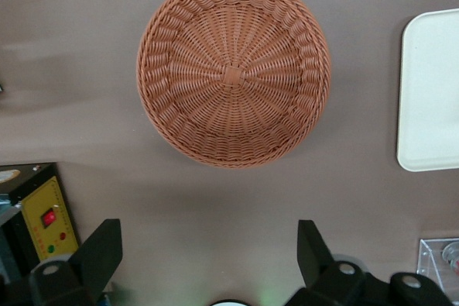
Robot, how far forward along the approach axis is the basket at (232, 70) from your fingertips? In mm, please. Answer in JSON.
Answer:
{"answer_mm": 346}
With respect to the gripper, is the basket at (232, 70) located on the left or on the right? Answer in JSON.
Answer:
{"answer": "right"}
